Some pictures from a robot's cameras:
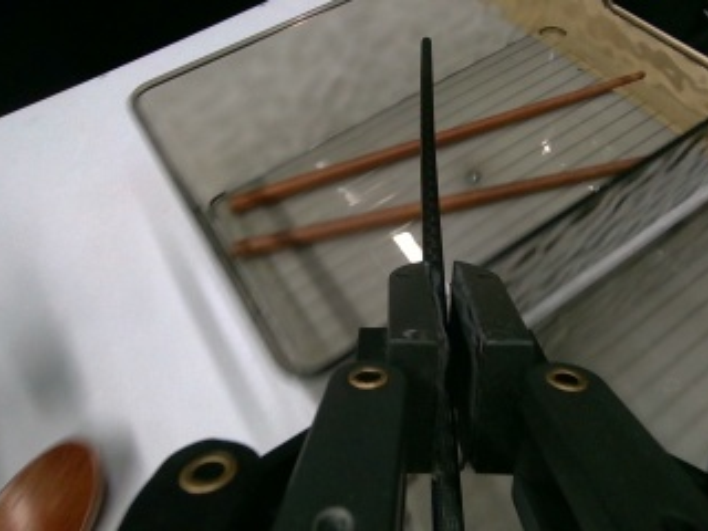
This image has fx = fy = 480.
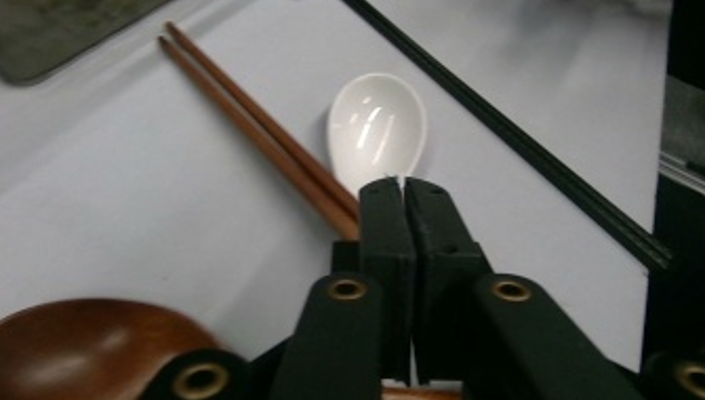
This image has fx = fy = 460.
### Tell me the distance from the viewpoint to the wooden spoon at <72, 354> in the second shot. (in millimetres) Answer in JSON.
{"answer_mm": 127}

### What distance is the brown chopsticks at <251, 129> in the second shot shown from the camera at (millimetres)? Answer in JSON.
{"answer_mm": 192}

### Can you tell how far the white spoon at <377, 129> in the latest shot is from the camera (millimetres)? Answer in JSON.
{"answer_mm": 195}

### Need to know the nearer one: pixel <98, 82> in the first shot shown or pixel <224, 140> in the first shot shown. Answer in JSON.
{"answer": "pixel <224, 140> in the first shot shown"}

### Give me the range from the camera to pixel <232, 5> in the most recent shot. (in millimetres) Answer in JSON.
{"answer_mm": 251}

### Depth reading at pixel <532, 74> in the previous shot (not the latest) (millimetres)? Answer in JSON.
{"answer_mm": 291}

